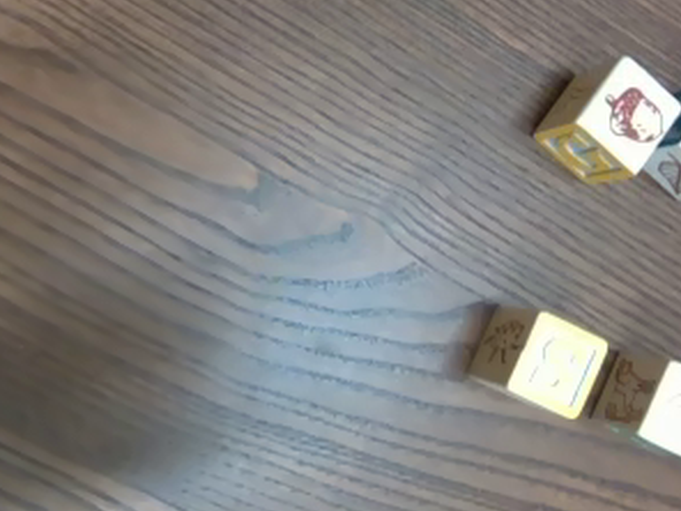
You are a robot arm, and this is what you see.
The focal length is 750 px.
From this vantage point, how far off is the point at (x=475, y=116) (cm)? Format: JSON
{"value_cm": 29.9}

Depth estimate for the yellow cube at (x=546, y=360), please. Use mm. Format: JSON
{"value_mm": 270}

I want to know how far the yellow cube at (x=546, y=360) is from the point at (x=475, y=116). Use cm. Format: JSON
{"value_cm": 9.6}

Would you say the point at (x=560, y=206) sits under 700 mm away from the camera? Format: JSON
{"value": true}

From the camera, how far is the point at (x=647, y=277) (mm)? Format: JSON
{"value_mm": 320}

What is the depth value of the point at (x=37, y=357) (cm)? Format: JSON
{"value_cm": 24.7}

